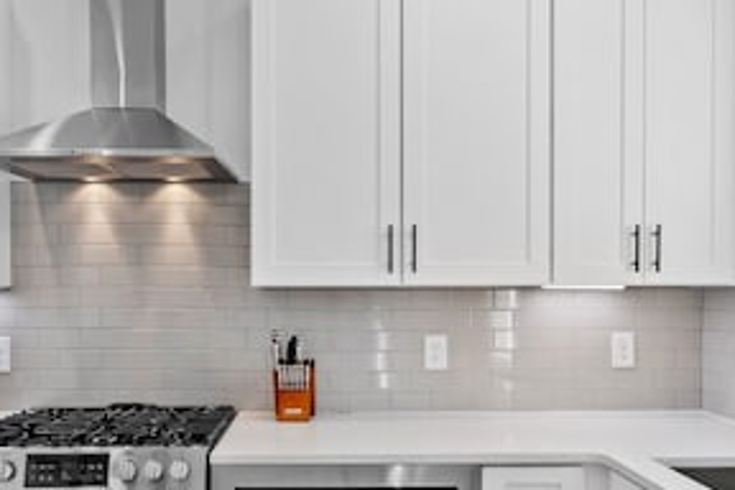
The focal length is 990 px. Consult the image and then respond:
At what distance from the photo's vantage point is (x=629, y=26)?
326 cm

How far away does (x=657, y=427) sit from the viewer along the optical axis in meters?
3.29

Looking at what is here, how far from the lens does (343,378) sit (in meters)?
3.54

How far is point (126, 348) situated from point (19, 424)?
1.85ft

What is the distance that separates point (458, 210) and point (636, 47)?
0.78 meters

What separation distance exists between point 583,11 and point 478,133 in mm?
516

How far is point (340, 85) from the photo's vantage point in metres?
3.21

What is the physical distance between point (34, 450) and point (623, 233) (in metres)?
1.93

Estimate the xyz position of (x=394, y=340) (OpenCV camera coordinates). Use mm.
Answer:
(95, 346, 3555)

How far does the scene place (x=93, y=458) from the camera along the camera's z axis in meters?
2.67

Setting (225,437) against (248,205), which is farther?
(248,205)

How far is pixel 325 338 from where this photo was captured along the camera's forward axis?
3.54 metres

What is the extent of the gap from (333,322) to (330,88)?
85 cm

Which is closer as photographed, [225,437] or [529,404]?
[225,437]

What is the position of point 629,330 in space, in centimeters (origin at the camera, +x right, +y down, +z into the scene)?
(94, 31, 360)

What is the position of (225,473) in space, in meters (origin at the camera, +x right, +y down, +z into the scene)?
(-0.40, 0.65, 2.77)

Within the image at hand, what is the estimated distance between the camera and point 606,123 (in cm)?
325

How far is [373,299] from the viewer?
356 centimetres

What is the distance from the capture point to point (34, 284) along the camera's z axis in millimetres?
3501

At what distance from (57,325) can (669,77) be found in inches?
88.6
